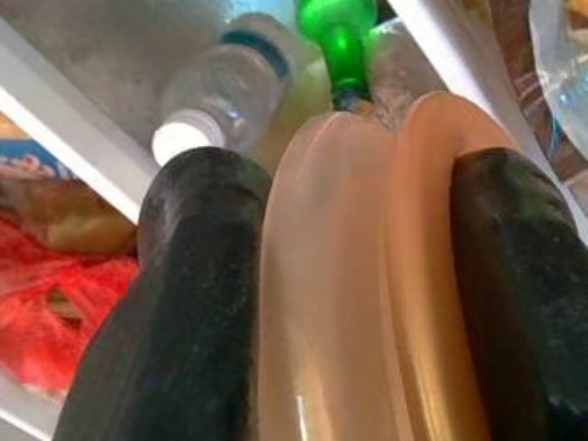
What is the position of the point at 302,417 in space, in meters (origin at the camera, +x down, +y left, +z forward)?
(0.019, -0.001, 0.069)

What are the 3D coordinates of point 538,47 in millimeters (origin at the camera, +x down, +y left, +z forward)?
(-53, -76, 216)

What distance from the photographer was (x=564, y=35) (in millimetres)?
216

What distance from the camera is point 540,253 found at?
2.74 inches

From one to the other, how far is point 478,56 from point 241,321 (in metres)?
0.171

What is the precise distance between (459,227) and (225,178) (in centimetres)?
3.0

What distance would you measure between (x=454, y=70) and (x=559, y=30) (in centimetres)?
3.6

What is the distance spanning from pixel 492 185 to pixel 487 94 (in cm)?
15.1

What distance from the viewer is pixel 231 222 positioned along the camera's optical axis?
0.081 meters

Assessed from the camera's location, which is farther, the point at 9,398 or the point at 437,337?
the point at 9,398

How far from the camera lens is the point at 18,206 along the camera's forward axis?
0.493 metres

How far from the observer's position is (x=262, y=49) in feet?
1.318

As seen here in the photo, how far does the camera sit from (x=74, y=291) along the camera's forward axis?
0.458m

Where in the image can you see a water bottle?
[234,89]

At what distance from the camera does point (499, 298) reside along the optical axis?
0.068 m

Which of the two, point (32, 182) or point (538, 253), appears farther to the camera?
point (32, 182)

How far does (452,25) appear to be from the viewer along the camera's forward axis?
0.206 meters

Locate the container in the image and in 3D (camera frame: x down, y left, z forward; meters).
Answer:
[365,333], at (0.011, -0.007, 0.073)

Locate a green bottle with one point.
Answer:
(339, 20)
